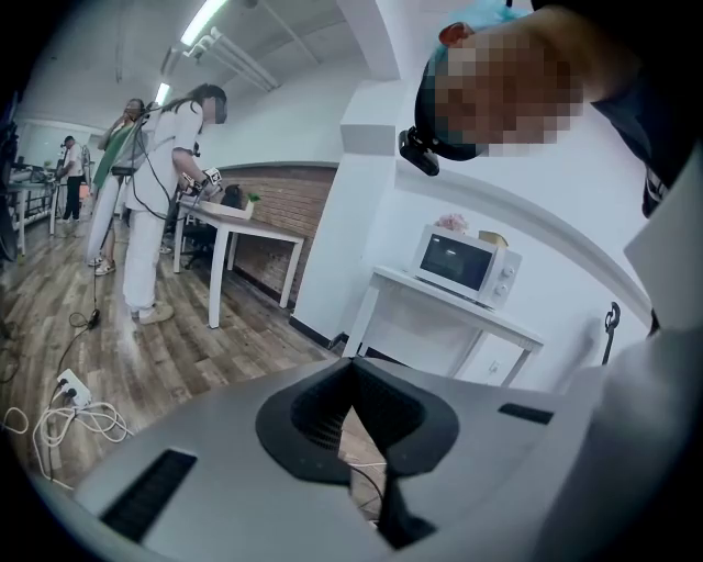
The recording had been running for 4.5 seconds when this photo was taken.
What's the range from the camera to the table at (237, 227)? Use m. Leave out the unit.
=> 0.86
How far does the table at (237, 227) sit from the microwave at (460, 262)? Use m. Leave out the unit.
=> 1.19
Distance, pixel (248, 280) to pixel (283, 259)? Use m. Leave out the unit.
=> 0.67
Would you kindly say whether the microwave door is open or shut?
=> The microwave door is shut.
How far is the microwave at (460, 262) from where the picture was taken? Use m. Leave out the unit.
=> 0.60
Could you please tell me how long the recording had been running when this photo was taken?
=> 4.5 seconds.
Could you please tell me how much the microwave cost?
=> I'm sorry, but the microwave's price can't be told from this photo.
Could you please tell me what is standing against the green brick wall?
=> The brick wall is brown, and a white table stands there.
